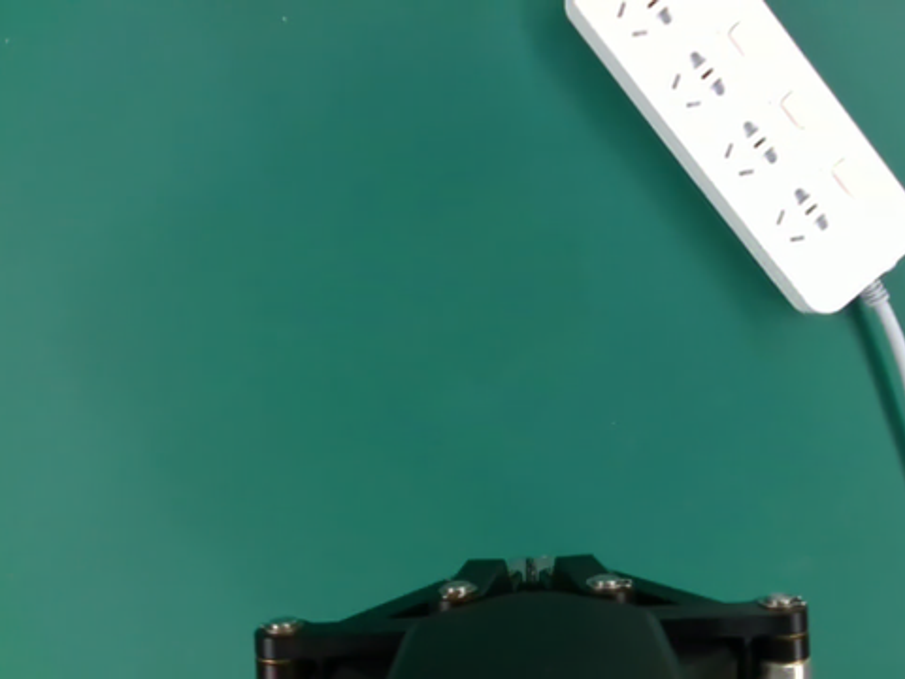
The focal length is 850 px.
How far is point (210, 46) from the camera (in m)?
0.418
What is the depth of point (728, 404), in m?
0.461
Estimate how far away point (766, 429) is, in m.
0.465
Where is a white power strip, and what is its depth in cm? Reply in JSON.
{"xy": [711, 68], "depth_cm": 41.7}
